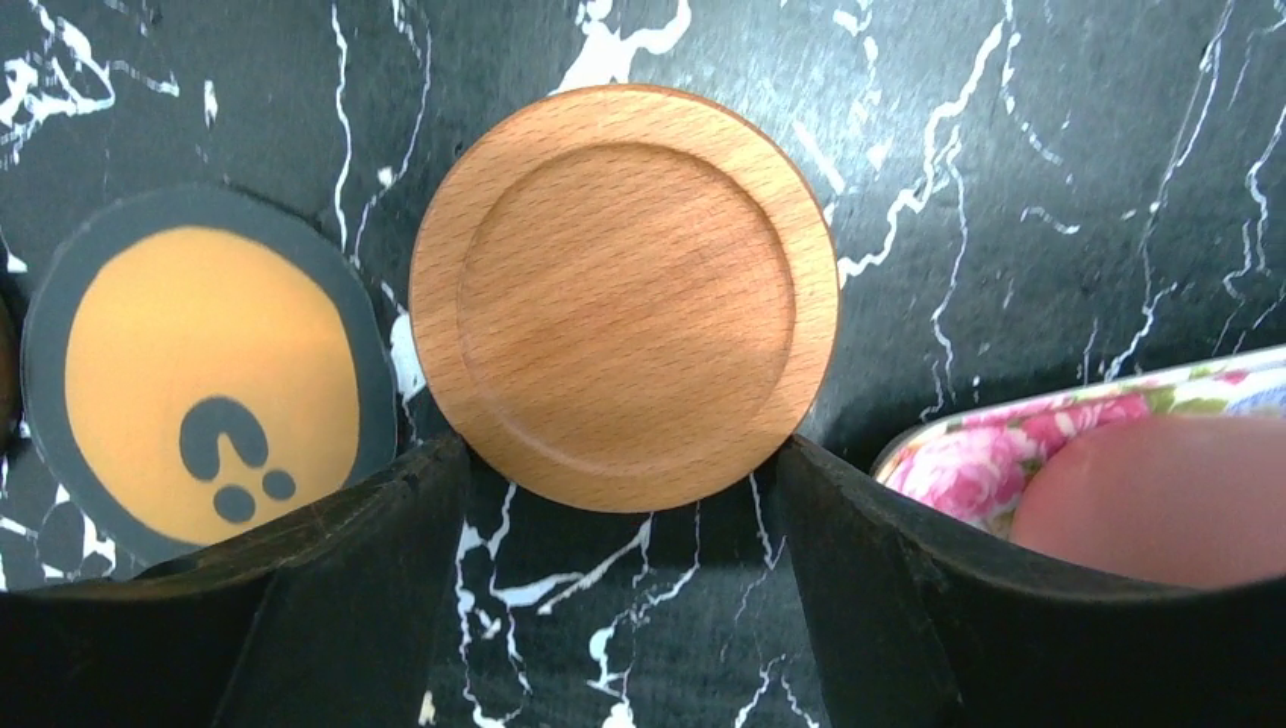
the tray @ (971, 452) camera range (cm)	15.0
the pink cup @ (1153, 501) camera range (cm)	12.0
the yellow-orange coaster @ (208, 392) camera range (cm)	14.6
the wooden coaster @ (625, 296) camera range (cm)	12.8
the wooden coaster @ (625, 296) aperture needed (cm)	8.4
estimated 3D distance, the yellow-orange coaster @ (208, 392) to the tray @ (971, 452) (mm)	174
